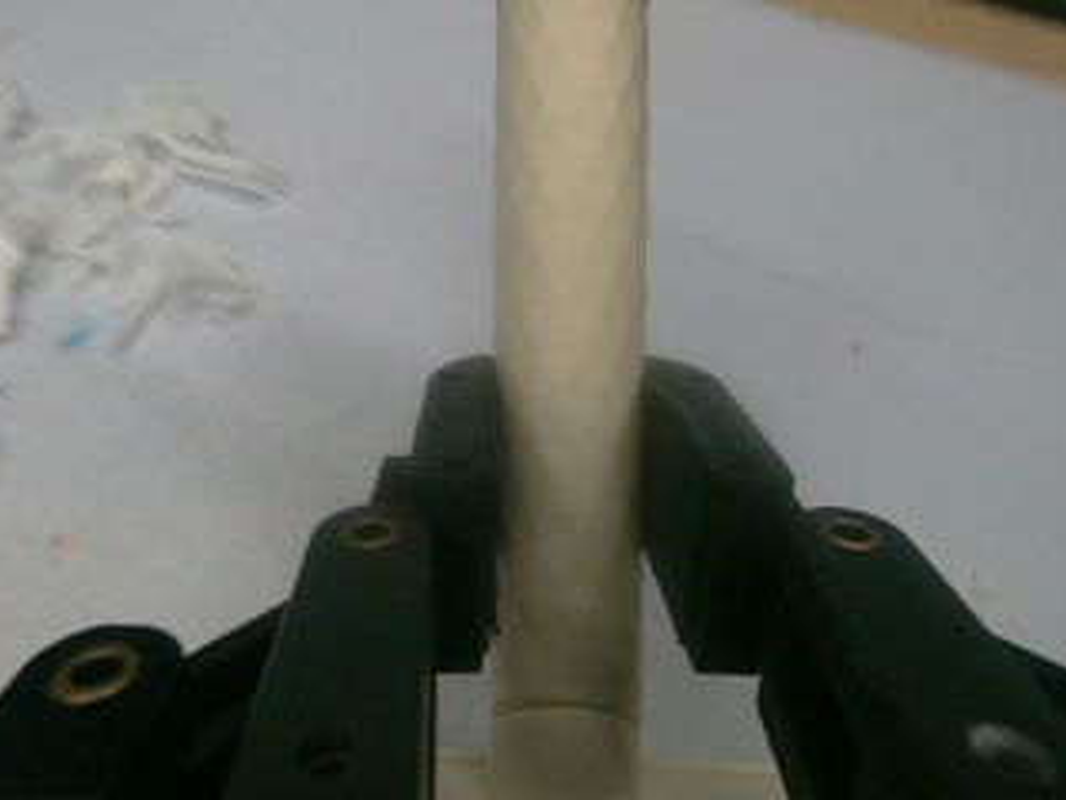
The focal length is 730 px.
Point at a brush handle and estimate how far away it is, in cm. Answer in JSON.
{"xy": [571, 251], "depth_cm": 9.4}
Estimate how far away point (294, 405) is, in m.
0.179
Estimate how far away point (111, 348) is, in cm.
18.7
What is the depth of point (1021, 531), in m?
0.167
